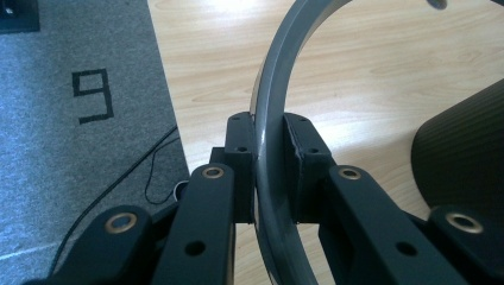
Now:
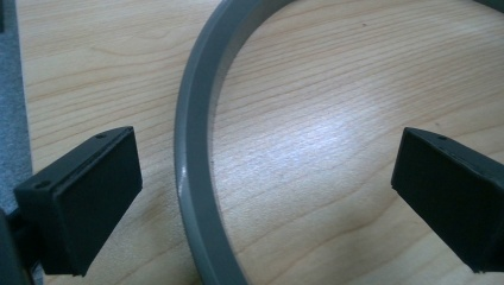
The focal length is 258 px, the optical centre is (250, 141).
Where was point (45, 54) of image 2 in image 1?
[190, 142]
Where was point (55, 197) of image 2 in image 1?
on the gripper
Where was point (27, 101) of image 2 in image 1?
[187, 163]
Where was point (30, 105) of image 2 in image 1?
[188, 164]
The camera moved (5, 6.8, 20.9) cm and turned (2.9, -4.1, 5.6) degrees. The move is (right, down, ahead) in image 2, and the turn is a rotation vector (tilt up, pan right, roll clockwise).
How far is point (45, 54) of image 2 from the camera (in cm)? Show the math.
Same point in image 1: (190, 142)
Lens distortion: small
Without the rotation = (190, 142) rotated by (-2.9, 4.1, -5.6) degrees = (210, 160)
Shift in x = 210 - 45 = 165 px
Pixels from centre = 210 - 250 = -40 px
Depth = (focal length * move right - pixels from centre * move ahead) / shift = (258 * 5 - (-40) * 20.9) / 165 = (1290 - (-836)) / 165 = 2126 / 165 = 12.9 cm
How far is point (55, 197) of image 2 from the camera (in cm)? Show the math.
Same point in image 1: it moves with the camera, so can't triangulate
Depth: about 5.3 cm
